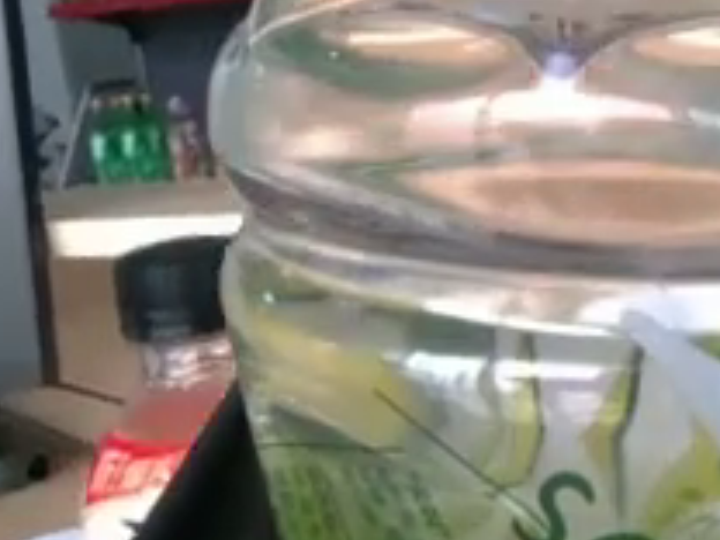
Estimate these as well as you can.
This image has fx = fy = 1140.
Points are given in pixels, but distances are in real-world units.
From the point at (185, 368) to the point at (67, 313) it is 17.8in.
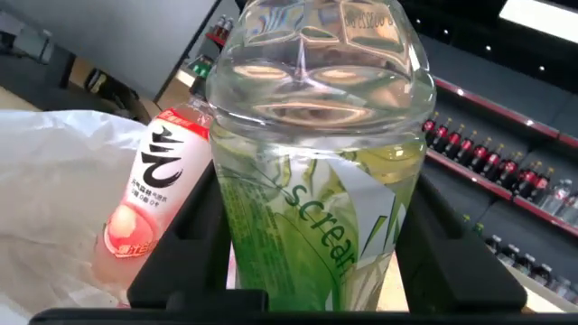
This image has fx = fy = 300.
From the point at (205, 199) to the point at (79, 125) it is 9.5in.
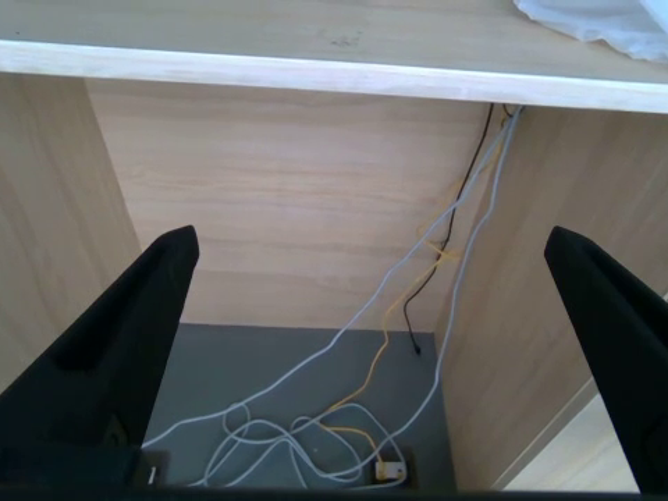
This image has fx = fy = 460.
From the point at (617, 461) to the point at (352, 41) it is 29.0in.
